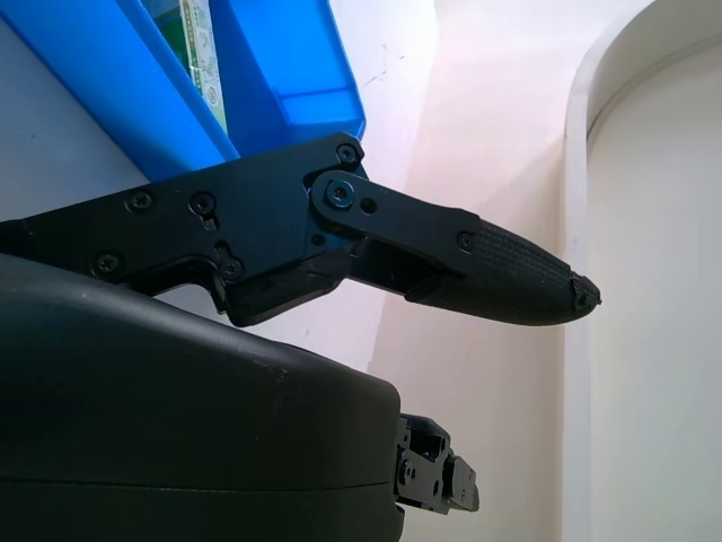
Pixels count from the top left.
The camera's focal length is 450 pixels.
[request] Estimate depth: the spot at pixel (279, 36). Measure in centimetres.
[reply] Estimated at 29.0 centimetres.
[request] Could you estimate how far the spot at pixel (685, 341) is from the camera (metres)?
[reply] 0.412 metres, roughly.
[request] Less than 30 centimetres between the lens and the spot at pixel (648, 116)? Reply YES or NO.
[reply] NO
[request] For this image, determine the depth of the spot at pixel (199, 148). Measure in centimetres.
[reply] I'd say 20.3 centimetres.
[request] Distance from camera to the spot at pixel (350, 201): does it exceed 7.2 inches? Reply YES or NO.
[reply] NO
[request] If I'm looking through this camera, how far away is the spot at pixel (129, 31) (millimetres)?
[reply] Close to 159 millimetres.
